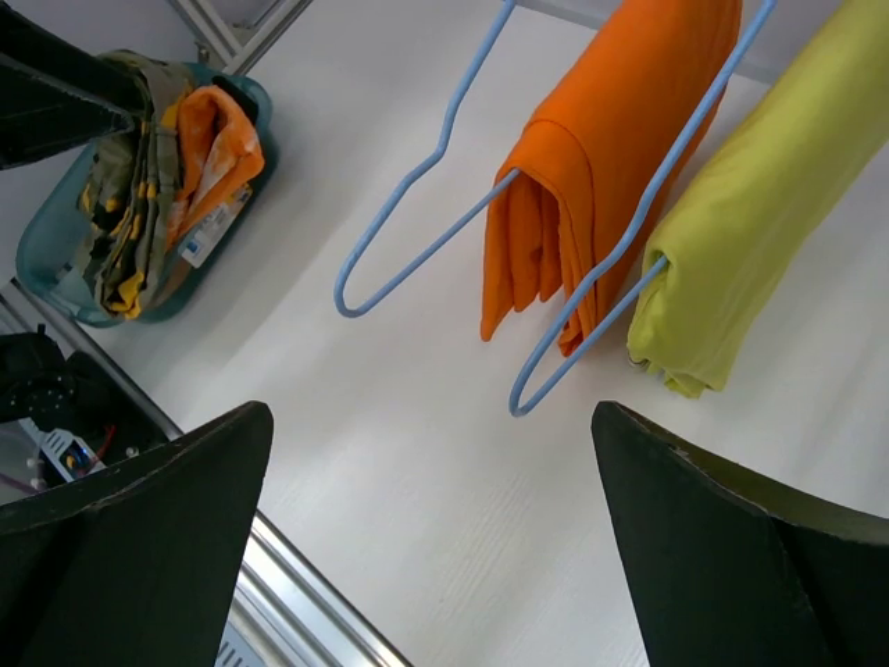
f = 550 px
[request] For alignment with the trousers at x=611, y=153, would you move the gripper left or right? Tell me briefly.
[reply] Measured against the claw, the trousers at x=611, y=153 lies right.
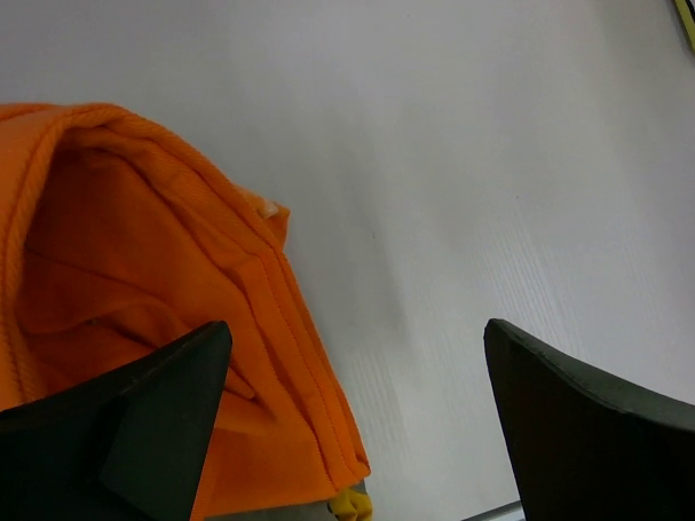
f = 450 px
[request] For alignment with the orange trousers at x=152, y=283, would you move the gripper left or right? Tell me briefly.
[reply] Measured against the claw, the orange trousers at x=152, y=283 lies left.
